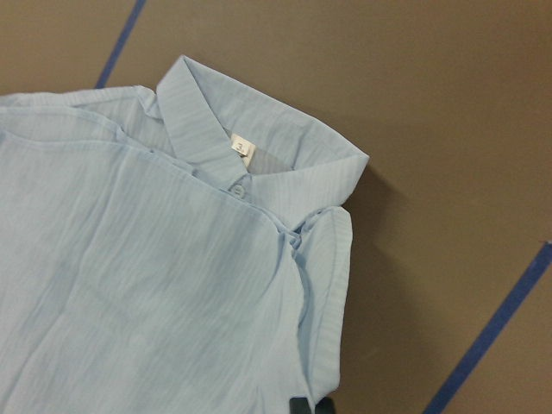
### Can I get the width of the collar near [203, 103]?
around 82 mm

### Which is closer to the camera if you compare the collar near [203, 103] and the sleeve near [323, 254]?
the sleeve

